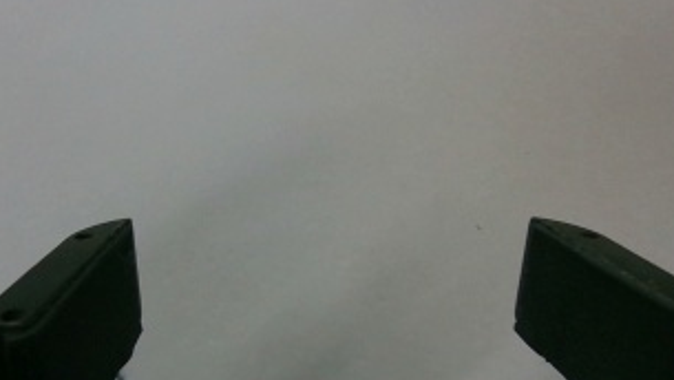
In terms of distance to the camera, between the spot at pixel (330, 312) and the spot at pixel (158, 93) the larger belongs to the spot at pixel (158, 93).
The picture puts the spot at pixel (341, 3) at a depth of 25.7 cm.
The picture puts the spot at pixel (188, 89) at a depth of 22.4 cm.
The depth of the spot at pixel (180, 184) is 19.5 cm.
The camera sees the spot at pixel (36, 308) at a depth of 6.1 cm.
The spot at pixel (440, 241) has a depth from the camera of 18.2 cm.
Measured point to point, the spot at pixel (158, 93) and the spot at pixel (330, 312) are 13.4 cm apart.
